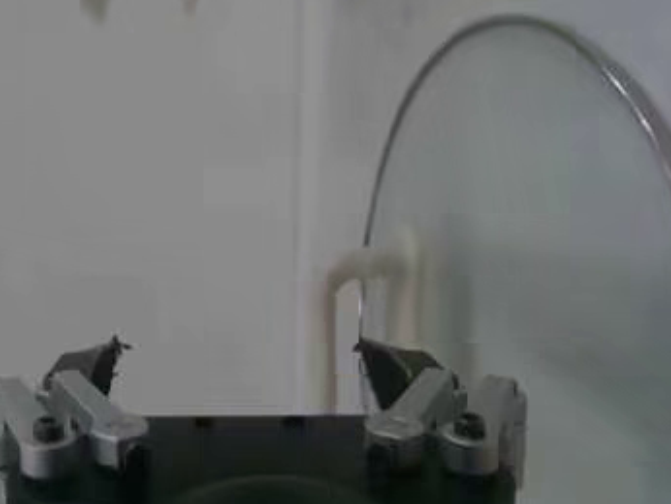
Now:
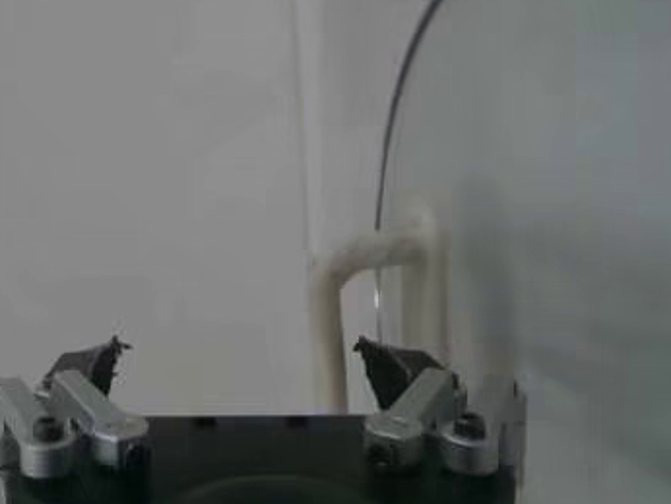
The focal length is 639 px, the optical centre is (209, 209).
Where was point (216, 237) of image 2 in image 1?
[214, 253]
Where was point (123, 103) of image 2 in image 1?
[139, 123]
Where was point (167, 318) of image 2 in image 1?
[163, 325]
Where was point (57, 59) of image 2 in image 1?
[83, 77]
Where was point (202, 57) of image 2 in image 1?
[216, 87]
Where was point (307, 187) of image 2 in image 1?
[302, 214]
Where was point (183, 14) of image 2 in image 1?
[202, 47]
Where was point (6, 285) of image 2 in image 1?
[16, 282]
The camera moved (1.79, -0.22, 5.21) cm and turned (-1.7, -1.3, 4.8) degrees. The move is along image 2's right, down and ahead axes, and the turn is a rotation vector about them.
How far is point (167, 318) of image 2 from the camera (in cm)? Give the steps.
In image 1: (163, 325)
Lens distortion: small
Without the rotation = (163, 325) rotated by (1.7, 1.3, -4.8) degrees = (187, 308)
Shift in x = 187 - 167 = 20 px
Pixels from centre = 187 - 209 = -22 px
Depth = (focal length * move right - pixels from centre * move ahead) / shift = (639 * 1.79 - (-22) * 5.21) / 20 = (1143.81 - (-114.62)) / 20 = 1258.43 / 20 = 62.9 cm
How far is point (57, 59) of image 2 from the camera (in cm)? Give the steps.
In image 1: (83, 77)
Lens distortion: small
Without the rotation = (83, 77) rotated by (1.7, 1.3, -4.8) degrees = (86, 68)
Shift in x = 86 - 57 = 29 px
Pixels from centre = 86 - 209 = -123 px
Depth = (focal length * move right - pixels from centre * move ahead) / shift = (639 * 1.79 - (-123) * 5.21) / 29 = (1143.81 - (-640.83)) / 29 = 1784.64 / 29 = 61.5 cm
